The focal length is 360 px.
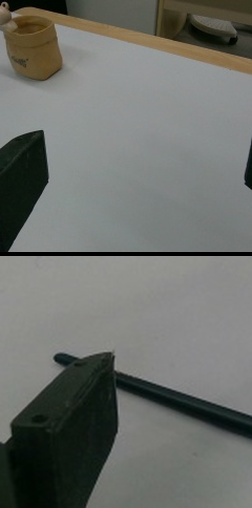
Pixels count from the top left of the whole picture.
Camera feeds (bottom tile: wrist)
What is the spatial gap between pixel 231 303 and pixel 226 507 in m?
0.097

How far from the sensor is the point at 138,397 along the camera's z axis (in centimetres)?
16.0

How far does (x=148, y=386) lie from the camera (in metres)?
0.160

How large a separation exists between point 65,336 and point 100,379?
0.094 metres

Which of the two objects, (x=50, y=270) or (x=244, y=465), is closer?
(x=244, y=465)

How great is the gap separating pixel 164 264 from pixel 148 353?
5.6 centimetres

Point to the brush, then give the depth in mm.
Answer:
(216, 417), 147 mm

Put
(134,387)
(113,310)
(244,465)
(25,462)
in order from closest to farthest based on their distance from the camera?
(25,462)
(244,465)
(134,387)
(113,310)

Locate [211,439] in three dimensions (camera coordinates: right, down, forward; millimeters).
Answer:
(35, 24, 147)

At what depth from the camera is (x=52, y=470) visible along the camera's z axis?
72 mm

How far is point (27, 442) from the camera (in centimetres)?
7.2

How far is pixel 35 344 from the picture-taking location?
7.15 inches

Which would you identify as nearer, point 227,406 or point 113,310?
point 227,406

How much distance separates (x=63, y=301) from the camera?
0.626 ft

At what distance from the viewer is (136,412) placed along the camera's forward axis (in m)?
0.157

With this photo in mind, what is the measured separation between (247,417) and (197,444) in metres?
0.023

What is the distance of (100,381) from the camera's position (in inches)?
3.63

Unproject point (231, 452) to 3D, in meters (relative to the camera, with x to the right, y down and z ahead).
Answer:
(0.042, 0.029, 0.143)
